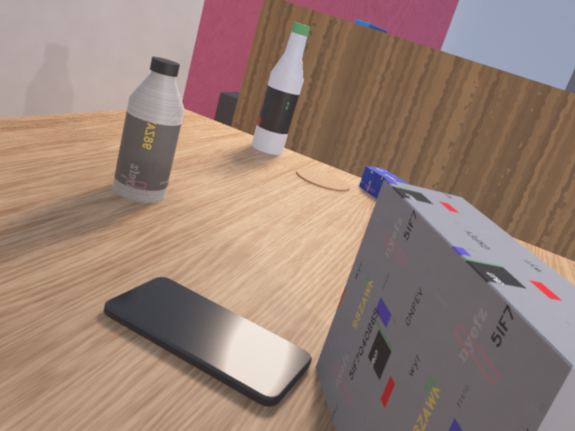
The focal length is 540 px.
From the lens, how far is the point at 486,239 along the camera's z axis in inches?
11.61

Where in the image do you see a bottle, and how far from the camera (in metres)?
(281, 95), 0.946 metres

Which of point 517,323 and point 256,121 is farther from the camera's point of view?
point 256,121

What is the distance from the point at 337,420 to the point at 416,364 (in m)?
0.104

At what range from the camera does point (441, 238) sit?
277 mm

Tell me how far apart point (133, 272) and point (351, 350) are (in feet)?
0.698

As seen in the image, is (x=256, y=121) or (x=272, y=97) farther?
(x=256, y=121)

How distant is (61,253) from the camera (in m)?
0.465

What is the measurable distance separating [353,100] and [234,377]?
103.2cm

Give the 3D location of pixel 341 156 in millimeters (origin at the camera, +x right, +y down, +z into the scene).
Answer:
(137, -147, 1342)

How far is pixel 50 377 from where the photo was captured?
33.1 centimetres

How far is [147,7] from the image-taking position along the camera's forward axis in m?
0.923

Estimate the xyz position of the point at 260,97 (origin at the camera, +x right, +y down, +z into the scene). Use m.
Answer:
(-0.069, -0.306, 1.388)

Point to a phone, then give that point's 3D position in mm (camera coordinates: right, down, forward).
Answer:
(211, 339), at (-55, 91, 397)

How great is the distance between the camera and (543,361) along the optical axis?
0.635ft

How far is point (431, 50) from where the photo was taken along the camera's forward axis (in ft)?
3.957

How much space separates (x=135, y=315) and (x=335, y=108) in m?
1.008

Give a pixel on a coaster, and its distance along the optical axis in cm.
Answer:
(323, 179), 91.2 cm

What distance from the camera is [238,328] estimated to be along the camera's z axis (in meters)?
0.419
